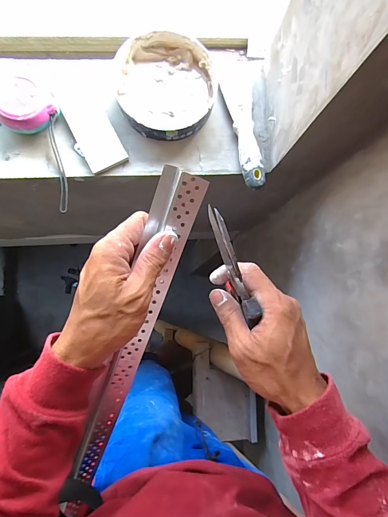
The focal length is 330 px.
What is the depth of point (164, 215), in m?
0.306
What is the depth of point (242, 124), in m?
0.476
